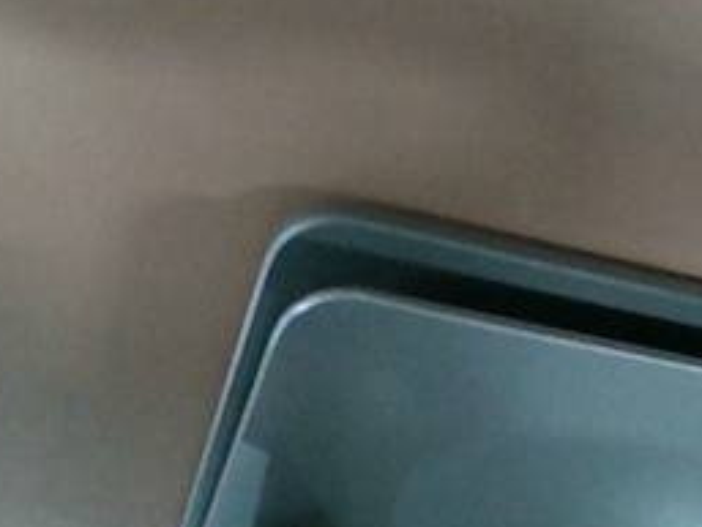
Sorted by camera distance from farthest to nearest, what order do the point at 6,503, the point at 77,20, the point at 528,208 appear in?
the point at 6,503 → the point at 528,208 → the point at 77,20

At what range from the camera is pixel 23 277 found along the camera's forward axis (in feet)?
0.502

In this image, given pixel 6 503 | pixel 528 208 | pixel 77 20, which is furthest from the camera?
pixel 6 503

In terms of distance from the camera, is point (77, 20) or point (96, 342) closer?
point (77, 20)

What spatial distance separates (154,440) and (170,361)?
16mm

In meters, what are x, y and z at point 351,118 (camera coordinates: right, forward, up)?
(0.000, 0.145, 0.020)

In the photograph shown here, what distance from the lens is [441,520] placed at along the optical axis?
16.8 cm

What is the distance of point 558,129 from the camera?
0.149m

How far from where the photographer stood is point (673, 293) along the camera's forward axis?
0.530 ft

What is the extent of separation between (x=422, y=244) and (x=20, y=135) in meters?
0.057

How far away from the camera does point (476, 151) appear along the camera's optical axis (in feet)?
0.490

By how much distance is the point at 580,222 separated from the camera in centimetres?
15.7

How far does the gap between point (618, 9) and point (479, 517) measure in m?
0.080

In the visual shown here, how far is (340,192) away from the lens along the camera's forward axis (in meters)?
0.151

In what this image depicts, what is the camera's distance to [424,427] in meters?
0.158

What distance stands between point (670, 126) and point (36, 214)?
0.297ft

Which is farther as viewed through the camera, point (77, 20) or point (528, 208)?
point (528, 208)

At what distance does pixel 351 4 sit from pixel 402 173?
0.026 meters

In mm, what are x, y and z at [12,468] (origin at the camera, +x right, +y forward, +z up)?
(-54, 172, -33)

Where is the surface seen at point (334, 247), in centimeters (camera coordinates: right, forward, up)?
(-0.2, 15.1, 0.2)

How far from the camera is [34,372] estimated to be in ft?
0.532

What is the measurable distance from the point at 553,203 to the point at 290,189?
0.126ft
